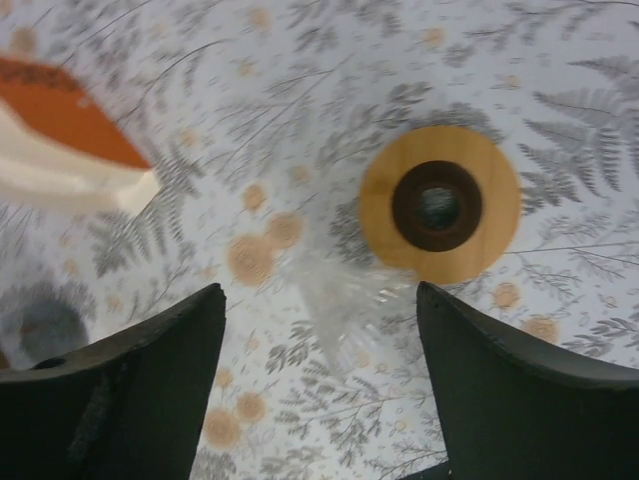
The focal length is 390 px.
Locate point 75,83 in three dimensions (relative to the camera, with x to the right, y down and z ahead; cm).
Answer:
(-23.0, -14.8, 35.8)

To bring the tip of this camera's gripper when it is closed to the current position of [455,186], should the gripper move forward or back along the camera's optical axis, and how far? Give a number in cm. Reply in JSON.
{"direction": "forward", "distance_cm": 13.7}

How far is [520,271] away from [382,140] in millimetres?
148

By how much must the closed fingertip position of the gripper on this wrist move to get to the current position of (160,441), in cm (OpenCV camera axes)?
(-3.7, 2.7, -5.8)

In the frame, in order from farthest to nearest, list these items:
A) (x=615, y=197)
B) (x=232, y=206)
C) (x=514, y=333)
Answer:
(x=232, y=206) → (x=615, y=197) → (x=514, y=333)

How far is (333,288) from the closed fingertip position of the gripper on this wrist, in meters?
0.188

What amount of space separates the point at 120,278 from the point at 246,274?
13.3cm

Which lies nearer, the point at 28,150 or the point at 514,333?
the point at 514,333

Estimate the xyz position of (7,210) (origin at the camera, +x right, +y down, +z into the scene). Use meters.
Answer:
(-0.327, -0.035, 0.400)

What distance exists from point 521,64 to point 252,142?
0.711 feet

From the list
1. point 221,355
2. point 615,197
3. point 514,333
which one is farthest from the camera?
point 221,355

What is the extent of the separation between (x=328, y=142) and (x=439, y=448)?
0.277 metres

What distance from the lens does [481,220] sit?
0.945ft

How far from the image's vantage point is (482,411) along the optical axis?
89 millimetres

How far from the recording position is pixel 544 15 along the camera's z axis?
0.902 ft

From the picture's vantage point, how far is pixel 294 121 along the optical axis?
32.4cm

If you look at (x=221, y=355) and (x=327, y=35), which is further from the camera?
(x=221, y=355)

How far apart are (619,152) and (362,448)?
1.031ft

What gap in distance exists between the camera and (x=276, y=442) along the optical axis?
0.369 metres

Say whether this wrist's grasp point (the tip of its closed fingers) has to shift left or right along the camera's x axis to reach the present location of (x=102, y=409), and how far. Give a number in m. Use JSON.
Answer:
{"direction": "left", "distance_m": 0.037}

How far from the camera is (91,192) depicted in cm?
33.2

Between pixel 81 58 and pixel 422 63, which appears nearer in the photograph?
pixel 422 63

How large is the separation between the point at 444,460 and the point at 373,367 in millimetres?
102

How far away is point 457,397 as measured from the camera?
4.17 inches

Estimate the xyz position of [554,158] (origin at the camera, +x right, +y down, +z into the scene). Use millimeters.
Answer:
(171, -63, 286)

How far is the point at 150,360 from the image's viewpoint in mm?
86

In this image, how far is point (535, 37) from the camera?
0.278 m
